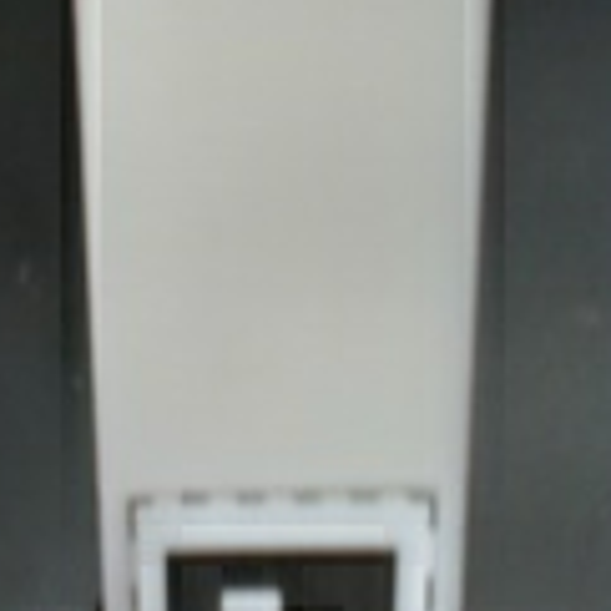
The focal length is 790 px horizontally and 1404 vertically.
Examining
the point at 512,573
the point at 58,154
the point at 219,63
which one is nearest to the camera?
the point at 219,63

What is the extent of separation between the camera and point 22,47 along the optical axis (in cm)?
13.7

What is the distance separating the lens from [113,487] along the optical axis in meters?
0.072

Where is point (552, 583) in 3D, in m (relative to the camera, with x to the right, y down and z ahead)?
(0.049, 0.031, 0.165)

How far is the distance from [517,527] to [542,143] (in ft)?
0.144

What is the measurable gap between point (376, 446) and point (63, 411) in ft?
0.318

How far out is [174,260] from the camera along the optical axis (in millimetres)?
68

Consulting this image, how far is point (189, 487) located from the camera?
7.2 cm

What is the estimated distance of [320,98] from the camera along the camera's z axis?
0.220 ft

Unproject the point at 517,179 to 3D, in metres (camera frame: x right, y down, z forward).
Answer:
(0.038, -0.013, 0.146)

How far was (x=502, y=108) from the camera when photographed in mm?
143

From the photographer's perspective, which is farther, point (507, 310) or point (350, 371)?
point (507, 310)

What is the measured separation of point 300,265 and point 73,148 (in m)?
0.085

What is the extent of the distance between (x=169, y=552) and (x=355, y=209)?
0.082 feet

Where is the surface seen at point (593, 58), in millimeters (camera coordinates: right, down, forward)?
(49, -24, 142)

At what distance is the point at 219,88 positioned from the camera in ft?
0.217

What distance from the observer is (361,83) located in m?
0.067

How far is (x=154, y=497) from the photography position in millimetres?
72

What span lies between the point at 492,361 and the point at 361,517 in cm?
8.6

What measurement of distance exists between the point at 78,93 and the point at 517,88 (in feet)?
0.254

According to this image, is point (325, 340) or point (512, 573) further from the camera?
point (512, 573)

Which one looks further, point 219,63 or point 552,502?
point 552,502

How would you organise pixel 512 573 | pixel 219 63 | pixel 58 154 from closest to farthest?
pixel 219 63 < pixel 58 154 < pixel 512 573
